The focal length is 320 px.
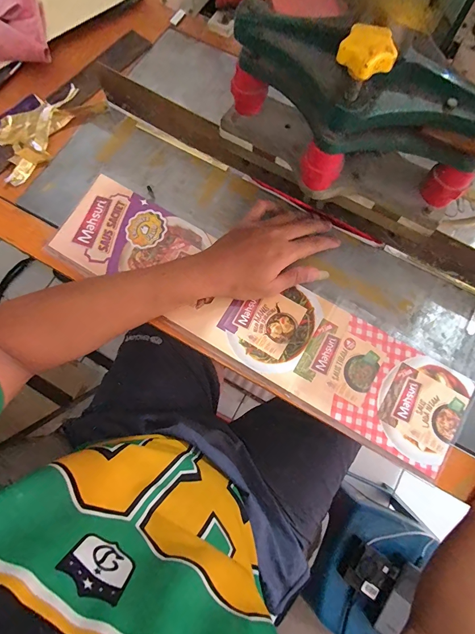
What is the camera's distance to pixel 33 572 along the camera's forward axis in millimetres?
199

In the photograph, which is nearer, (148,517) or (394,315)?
(148,517)

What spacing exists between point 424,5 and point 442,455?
0.396 m

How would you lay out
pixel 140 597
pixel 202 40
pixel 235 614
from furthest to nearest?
pixel 202 40
pixel 235 614
pixel 140 597

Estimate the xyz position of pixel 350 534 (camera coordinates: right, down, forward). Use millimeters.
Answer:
(231, 442, 631)

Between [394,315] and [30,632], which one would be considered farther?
[394,315]

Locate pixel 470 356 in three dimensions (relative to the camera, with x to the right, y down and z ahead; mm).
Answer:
(287, 50, 386)

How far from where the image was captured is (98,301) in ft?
1.166

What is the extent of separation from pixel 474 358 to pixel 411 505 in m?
0.897

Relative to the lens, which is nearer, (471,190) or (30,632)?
(30,632)

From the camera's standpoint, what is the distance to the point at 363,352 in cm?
38.3

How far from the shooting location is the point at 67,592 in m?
0.200

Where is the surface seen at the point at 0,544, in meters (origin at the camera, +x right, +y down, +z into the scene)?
(-0.150, 0.144, 0.200)

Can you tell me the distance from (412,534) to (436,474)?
358mm

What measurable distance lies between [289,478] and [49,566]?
1.284 ft

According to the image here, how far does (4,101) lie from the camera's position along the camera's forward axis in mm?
524

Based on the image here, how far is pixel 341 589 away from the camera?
595 millimetres

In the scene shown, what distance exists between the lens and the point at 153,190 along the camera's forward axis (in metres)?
0.457

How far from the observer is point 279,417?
593mm

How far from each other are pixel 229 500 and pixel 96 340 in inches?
10.30

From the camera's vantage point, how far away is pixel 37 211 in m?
0.458

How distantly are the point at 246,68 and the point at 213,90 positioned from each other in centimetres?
23.0

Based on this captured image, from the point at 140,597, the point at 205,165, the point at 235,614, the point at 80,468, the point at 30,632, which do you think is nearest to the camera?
the point at 30,632
